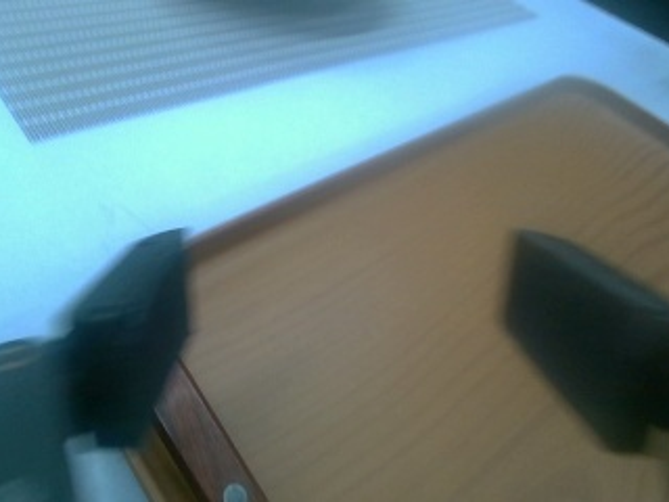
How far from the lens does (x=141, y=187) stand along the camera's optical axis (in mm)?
188

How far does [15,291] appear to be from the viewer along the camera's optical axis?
145mm

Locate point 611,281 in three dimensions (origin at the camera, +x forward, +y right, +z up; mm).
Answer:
(77, 45, -5)

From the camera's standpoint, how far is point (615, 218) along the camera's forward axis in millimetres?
264

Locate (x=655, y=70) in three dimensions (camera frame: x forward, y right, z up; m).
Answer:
(0.432, 0.290, 0.164)

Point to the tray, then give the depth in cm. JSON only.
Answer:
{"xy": [379, 262], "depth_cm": 19.7}

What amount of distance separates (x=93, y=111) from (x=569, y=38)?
1.373ft

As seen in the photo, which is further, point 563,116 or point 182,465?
point 563,116

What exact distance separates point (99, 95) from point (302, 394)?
0.576ft

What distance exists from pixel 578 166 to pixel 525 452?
192 mm

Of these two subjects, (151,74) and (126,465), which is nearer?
(126,465)

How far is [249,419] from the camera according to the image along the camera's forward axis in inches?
5.57

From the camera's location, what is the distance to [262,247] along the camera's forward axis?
0.593ft

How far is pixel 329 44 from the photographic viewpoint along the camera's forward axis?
30.7 cm

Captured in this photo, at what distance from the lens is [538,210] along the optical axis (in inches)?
9.84

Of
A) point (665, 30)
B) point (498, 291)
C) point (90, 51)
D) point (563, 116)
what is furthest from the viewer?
point (665, 30)

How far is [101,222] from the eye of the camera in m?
0.17

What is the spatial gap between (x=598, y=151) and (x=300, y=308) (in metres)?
0.24
